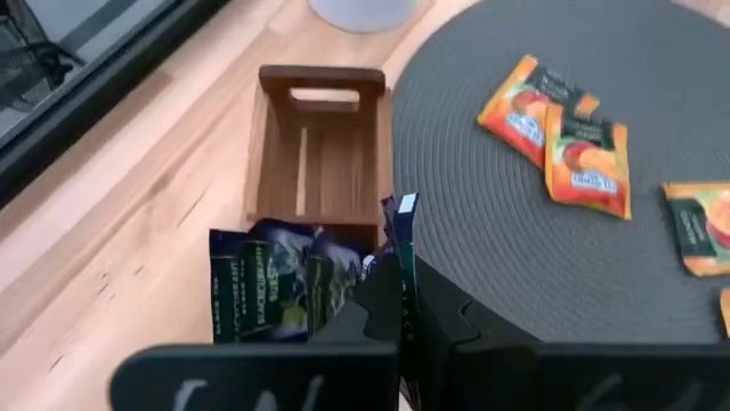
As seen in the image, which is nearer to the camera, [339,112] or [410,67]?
[339,112]

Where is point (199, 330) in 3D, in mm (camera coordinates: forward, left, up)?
(216, 100, -72)

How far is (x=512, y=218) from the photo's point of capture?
252 millimetres

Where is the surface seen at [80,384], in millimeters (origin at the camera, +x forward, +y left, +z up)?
(203, 160, -97)

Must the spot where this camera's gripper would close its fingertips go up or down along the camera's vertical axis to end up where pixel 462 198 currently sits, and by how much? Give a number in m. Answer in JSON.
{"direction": "up", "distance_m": 0.027}

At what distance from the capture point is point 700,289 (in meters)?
0.246

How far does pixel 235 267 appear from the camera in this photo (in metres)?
0.165

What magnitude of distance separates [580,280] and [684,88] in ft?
0.639

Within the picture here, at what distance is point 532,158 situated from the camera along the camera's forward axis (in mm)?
264

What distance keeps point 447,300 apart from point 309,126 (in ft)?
0.630

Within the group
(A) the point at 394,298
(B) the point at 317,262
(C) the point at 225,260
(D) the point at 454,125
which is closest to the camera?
(A) the point at 394,298

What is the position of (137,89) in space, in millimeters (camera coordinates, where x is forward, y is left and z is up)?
(263, 166, 86)

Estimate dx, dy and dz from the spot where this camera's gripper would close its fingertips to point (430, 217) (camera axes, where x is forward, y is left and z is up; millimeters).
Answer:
(138, -32, 13)

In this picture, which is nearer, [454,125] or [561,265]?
[561,265]

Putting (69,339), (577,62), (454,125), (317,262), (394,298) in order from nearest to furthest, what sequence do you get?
1. (394,298)
2. (317,262)
3. (69,339)
4. (454,125)
5. (577,62)

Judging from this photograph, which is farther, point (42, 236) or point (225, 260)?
point (42, 236)

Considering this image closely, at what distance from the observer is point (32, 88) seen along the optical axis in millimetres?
1069

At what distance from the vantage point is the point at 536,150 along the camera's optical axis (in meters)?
0.266

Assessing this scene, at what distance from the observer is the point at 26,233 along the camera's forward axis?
226 millimetres

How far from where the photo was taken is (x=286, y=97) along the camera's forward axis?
215mm

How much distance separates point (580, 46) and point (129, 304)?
380 mm

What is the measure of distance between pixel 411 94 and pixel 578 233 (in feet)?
0.506

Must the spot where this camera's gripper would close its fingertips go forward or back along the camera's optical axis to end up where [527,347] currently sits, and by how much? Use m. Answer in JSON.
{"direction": "back", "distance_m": 0.072}

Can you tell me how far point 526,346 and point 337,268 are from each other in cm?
15.2

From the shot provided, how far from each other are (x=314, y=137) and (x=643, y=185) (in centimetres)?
24.1

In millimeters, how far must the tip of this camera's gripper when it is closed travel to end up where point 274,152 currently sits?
133

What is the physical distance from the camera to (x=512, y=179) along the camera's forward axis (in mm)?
261
